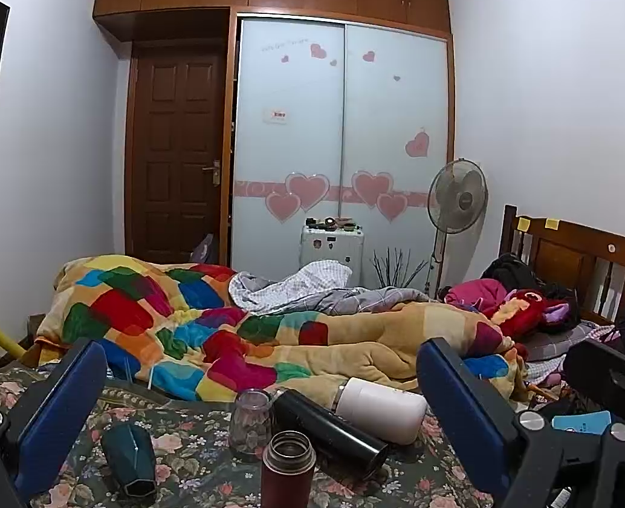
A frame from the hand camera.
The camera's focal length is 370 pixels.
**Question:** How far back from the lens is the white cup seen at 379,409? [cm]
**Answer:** 51.5 centimetres.

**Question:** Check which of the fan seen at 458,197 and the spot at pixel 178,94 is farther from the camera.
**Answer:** The spot at pixel 178,94.

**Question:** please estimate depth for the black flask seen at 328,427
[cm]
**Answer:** 48.8 centimetres.

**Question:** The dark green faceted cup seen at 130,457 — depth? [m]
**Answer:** 0.377 metres.

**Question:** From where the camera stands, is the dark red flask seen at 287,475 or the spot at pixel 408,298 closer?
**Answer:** The dark red flask seen at 287,475.

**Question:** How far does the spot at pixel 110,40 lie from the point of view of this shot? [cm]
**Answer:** 225.3 centimetres.

